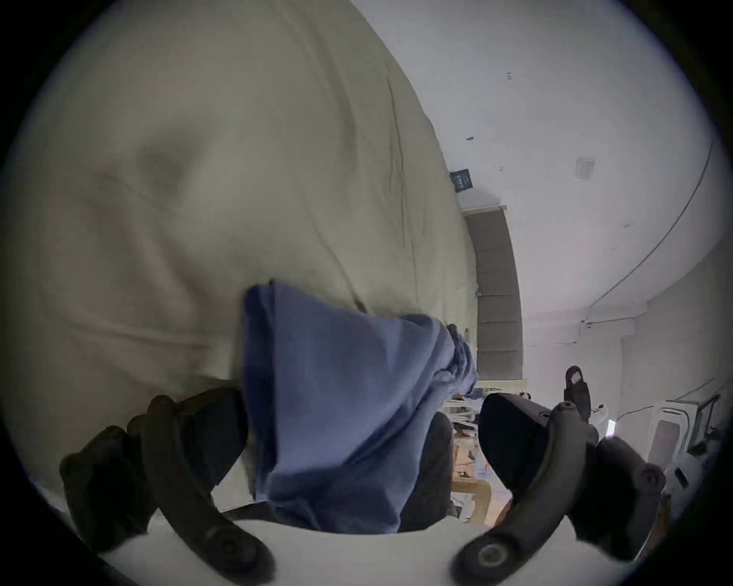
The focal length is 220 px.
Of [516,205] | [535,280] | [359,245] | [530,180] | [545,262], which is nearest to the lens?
[359,245]

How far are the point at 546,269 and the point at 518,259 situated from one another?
543mm

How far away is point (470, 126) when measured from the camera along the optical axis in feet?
2.672

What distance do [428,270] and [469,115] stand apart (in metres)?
1.013

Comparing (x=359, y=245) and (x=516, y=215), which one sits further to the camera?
(x=516, y=215)

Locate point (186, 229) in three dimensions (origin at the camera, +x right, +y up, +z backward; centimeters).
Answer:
(-7.2, 2.6, -6.4)

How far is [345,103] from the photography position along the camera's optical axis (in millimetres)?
161

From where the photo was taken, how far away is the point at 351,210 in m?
0.170

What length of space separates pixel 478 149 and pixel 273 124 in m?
1.306

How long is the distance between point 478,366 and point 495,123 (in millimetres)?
1309

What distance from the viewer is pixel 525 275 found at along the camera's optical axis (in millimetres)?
2252

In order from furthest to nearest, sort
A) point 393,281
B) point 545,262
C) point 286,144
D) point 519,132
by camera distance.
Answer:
point 545,262
point 519,132
point 393,281
point 286,144

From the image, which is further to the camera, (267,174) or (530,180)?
(530,180)

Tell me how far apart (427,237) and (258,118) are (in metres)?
0.334

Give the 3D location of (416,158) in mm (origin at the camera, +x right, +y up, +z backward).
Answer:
(99, 271, -371)

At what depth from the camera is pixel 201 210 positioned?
0.228 ft

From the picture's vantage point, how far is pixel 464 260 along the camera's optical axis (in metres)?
0.921

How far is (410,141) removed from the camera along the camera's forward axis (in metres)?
0.353

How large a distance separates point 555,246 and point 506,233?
3.335ft

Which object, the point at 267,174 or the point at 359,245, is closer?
the point at 267,174

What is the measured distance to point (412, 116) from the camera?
43.0 centimetres

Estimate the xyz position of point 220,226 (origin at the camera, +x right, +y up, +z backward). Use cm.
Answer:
(-6.4, 3.0, -7.8)

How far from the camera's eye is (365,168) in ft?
0.628
